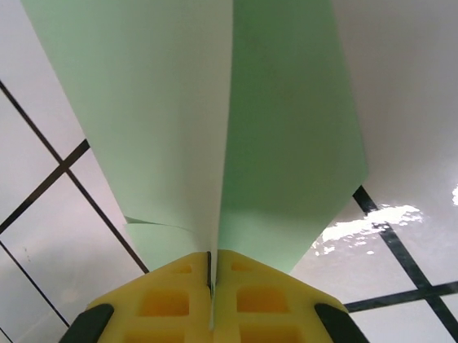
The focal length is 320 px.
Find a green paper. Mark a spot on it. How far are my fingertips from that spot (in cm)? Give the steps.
Where the fingertips would meet: pixel (212, 269), depth ~ 9.3 cm
Green paper: pixel (295, 160), depth ~ 9.4 cm
Forward = object depth - fingertip depth = 9.4 - 9.3 = 0.1 cm
Right of the fingertips ~ 2.4 cm
Down from the fingertips ~ -3.2 cm
Distance = sqrt(forward**2 + right**2 + down**2) = sqrt(0.1**2 + 2.4**2 + (-3.2)**2) = 4.0 cm
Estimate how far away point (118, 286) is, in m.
0.162
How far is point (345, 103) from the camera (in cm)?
8.3
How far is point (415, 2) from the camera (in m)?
0.069
